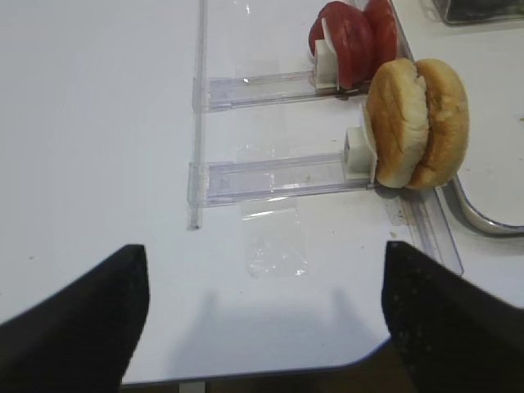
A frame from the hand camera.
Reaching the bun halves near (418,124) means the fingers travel 0.095m right, 0.012m up and 0.135m forward.
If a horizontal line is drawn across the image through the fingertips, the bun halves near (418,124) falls above it.
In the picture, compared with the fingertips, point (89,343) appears lower.
